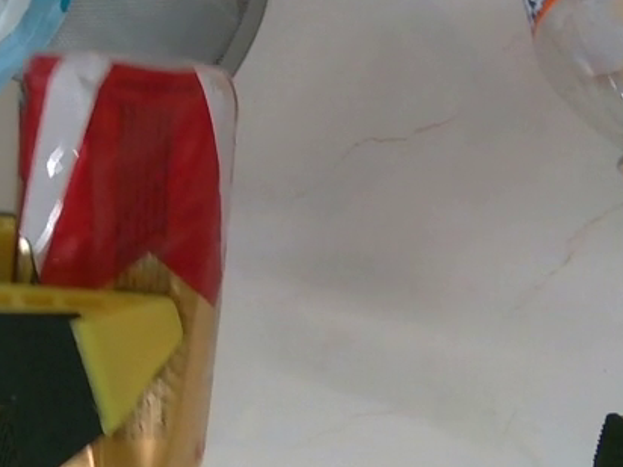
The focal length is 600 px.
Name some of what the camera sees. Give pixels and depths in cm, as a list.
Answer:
- red bottle (127,213): 17.3 cm

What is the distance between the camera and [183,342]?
0.614ft

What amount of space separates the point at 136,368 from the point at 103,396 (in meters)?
0.013

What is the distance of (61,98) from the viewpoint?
0.162m

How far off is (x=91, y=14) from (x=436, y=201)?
27.6 centimetres

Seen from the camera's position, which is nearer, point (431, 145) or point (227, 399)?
point (431, 145)

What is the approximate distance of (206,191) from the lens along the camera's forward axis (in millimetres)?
185

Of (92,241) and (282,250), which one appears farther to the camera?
(282,250)

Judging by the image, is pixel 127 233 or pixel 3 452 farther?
pixel 127 233

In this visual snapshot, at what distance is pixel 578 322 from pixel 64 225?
0.211 metres

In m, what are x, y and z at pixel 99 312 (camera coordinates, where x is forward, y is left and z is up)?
(0.158, 0.057, -0.021)

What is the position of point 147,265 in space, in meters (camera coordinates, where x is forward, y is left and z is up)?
(0.179, 0.050, -0.010)

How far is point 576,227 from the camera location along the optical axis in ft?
0.890

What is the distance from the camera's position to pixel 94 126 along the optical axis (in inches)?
6.44

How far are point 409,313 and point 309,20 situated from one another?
0.257 metres

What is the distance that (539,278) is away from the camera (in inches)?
10.87

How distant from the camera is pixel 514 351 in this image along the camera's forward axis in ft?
0.895

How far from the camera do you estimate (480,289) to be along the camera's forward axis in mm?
294
